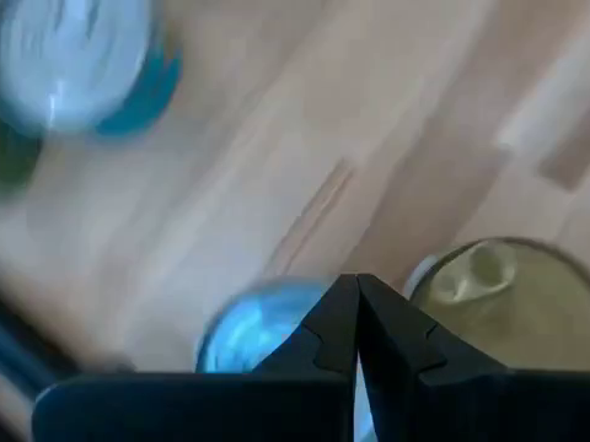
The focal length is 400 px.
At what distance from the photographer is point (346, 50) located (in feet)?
0.665

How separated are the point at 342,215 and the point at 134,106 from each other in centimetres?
11.4

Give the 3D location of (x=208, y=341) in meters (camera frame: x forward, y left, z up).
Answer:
(0.211, 0.045, -0.063)

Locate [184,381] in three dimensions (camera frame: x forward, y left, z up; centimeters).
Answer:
(3.5, 1.0, -1.4)

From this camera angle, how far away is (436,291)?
0.161 meters

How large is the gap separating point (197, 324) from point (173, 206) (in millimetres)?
64

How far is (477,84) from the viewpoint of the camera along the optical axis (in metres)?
0.190

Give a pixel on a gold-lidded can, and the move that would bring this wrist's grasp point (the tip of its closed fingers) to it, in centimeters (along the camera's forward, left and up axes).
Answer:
(518, 306), offset (4.8, -7.4, -1.5)

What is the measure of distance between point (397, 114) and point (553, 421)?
18.0cm

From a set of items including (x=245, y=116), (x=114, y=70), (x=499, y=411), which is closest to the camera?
(x=499, y=411)

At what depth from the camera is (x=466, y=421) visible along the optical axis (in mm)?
43

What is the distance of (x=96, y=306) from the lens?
0.223 m

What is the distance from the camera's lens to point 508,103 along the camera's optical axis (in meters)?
0.187

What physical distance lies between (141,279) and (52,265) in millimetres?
54

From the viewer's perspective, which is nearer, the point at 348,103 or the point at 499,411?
the point at 499,411

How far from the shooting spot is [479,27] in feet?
0.626

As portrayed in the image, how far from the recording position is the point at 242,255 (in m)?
0.209

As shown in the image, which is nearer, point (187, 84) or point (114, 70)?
point (114, 70)
